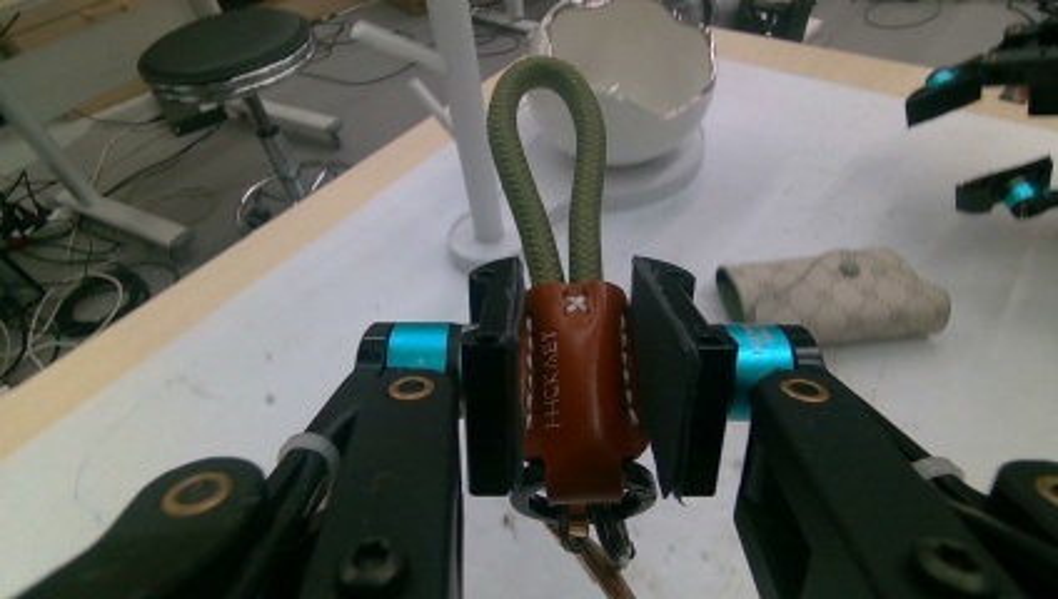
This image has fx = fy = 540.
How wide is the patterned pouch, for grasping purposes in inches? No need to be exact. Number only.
2

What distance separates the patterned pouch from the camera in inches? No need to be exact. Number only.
11

